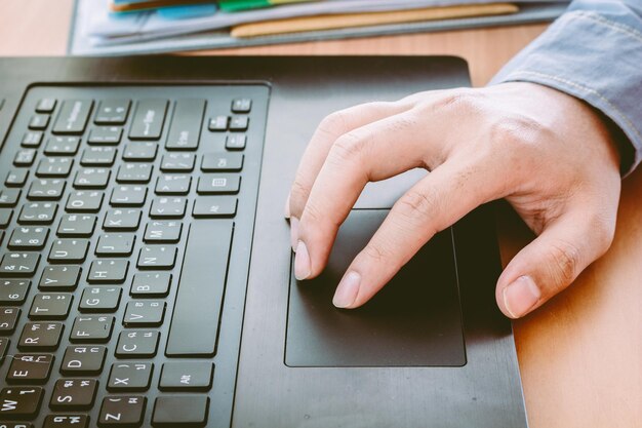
- depth reading for the black key at (x=200, y=289): 39.9 centimetres
- sensor-to-pixel (x=35, y=190) distance: 43.5 centimetres
- pixel (x=338, y=80) depth (from camera): 48.8 centimetres
- pixel (x=591, y=129) depth estimate: 43.5 centimetres
- line length pixel (x=520, y=220) to the black key at (x=200, y=289): 14.3 centimetres
- 3D dist pixel (x=338, y=80) to pixel (x=35, y=190): 15.4 centimetres
- range to pixel (x=520, y=220): 43.4 centimetres
